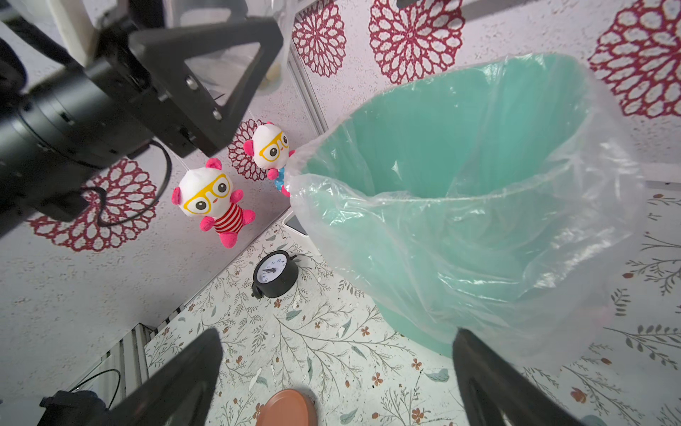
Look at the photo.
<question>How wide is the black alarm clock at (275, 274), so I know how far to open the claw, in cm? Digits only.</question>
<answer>9.8</answer>
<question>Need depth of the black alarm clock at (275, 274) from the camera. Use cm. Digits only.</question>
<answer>49.5</answer>
